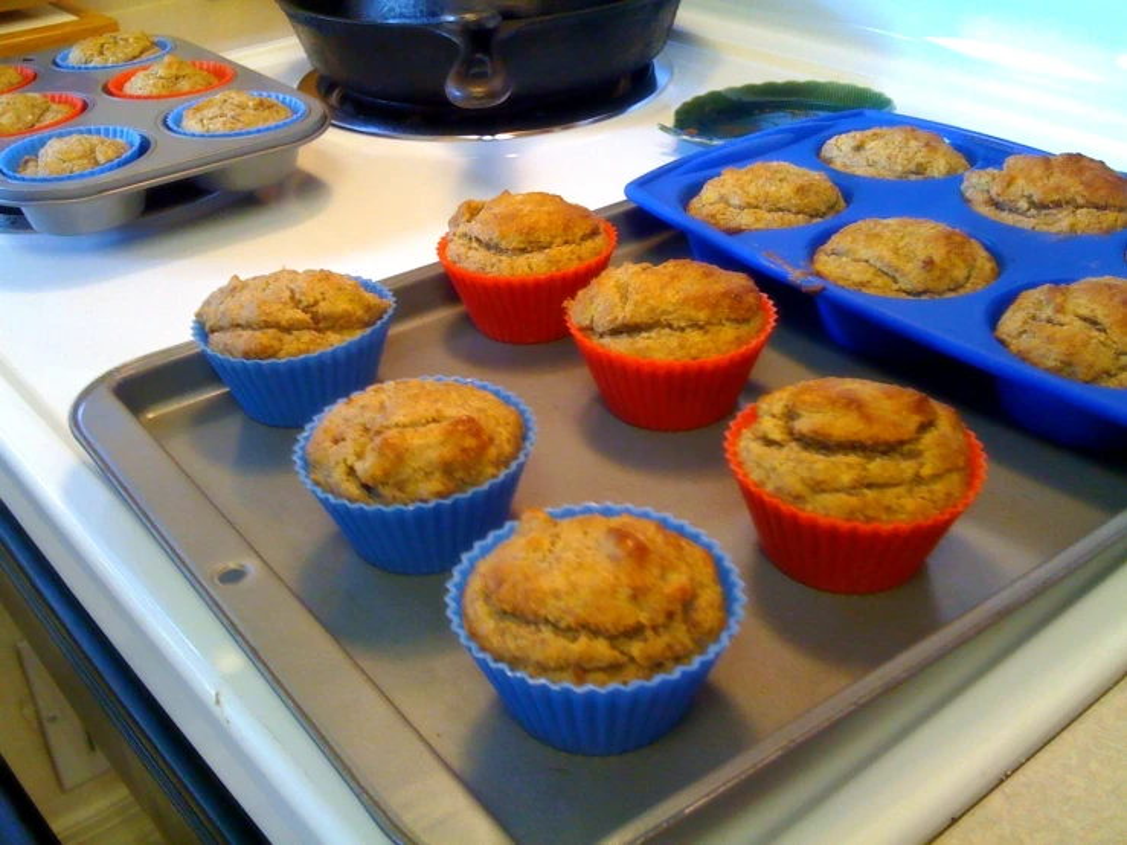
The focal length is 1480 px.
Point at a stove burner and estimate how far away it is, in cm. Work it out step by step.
Location: (487, 118)
Opposite edges: (301, 90), (667, 84)
Span in pixels = √((667 - 301)² + (90 - 84)²) = 366 px
True span ≈ 17.6 cm
Distance from the camera = focal length · true span / span in pixels = 1480 · 17.6 / 366 = 71.2 cm
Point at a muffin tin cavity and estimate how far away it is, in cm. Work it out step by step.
Location: (276, 96)
Opposite edges: (165, 125), (308, 110)
Span in pixels = √((308 - 165)² + (125 - 110)²) = 144 px
True span ≈ 6.3 cm
Distance from the camera = focal length · true span / span in pixels = 1480 · 6.3 / 144 = 64.8 cm
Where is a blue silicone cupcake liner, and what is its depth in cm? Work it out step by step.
Location: (615, 700)
Opposite edges: (490, 682), (731, 639)
Span in pixels = √((731 - 490)² + (682 - 639)²) = 245 px
True span ≈ 6.6 cm
Distance from the camera = focal length · true span / span in pixels = 1480 · 6.6 / 245 = 39.9 cm
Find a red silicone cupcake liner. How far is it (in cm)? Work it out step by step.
Location: (838, 537)
Opposite edges: (752, 519), (935, 543)
Span in pixels = √((935 - 752)² + (543 - 519)²) = 185 px
True span ≈ 5.5 cm
Distance from the camera = focal length · true span / span in pixels = 1480 · 5.5 / 185 = 44.0 cm
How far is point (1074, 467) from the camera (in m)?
0.48
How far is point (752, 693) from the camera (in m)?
0.42
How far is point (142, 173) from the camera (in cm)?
58.5
